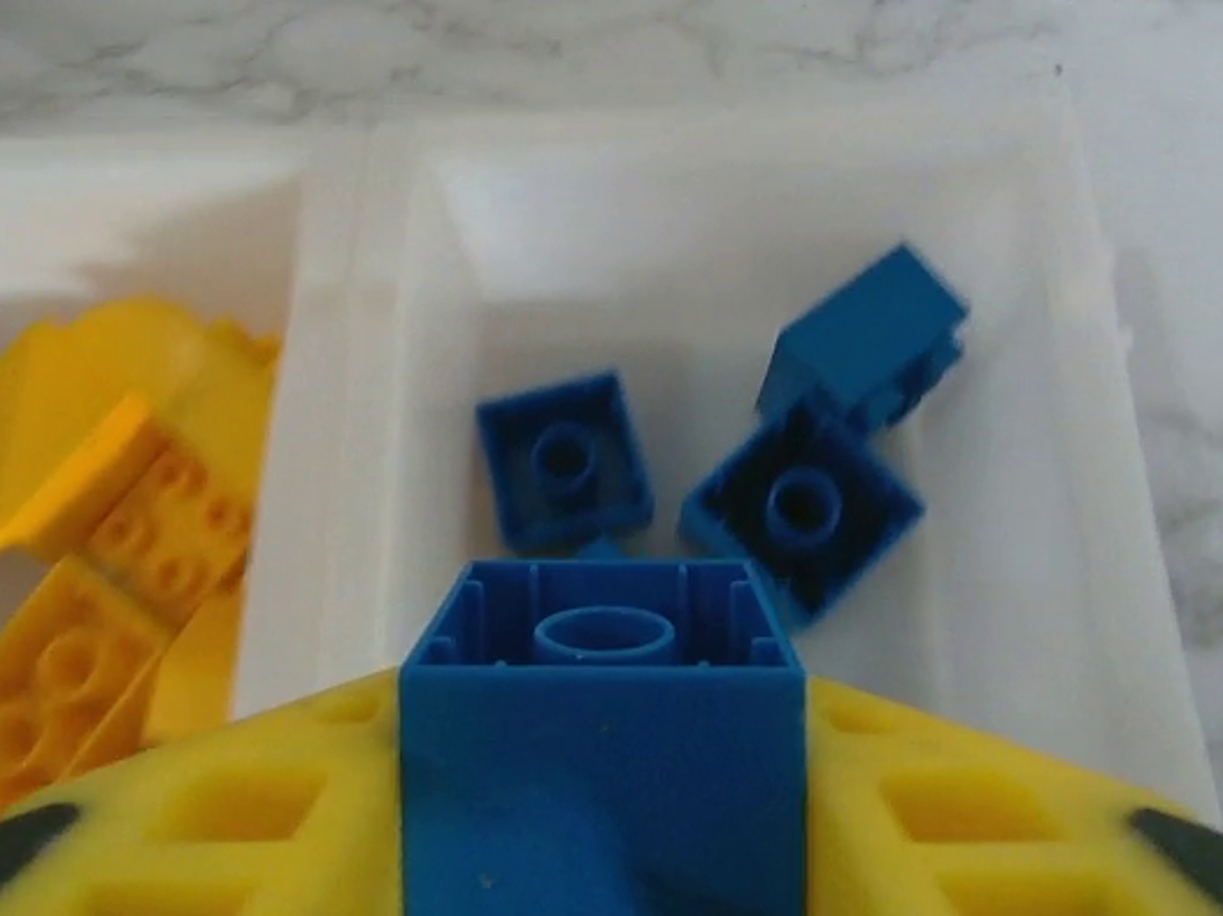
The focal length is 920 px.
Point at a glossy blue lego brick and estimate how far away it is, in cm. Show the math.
Position in the image: (605, 712)
Endpoints: (401, 738), (803, 738)
Size in pixels = 803 - 401 = 402 px
Physical size ≈ 3.1 cm
Distance from the camera = focal length * physical size / size in pixels = 920 * 3.1 / 402 = 7.1 cm
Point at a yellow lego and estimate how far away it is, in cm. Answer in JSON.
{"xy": [47, 707], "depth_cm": 18.2}
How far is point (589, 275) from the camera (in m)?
0.195
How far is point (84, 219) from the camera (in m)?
0.174
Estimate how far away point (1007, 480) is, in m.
0.156
